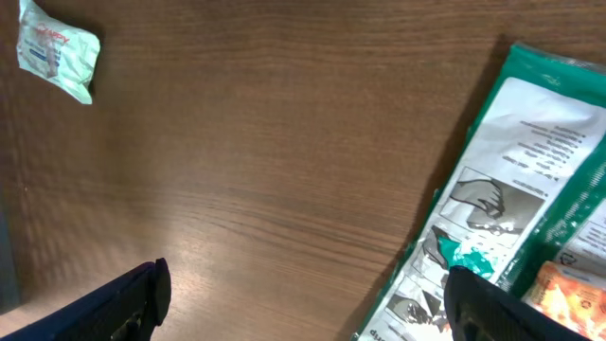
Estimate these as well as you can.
Prompt: Operator question: is the small orange packet @ (566, 293) on the right of the gripper? True or false?
Response: true

Prompt: In the end effector's frame, where vertically is the small orange packet @ (566, 293) compared with the gripper's line of pointing in centimeters?
Response: 7.5 centimeters down

Prompt: Suppose you drive the end effector forward by 16 centimeters. Would you still come up short of the small orange packet @ (566, 293)? True or false?
Response: false

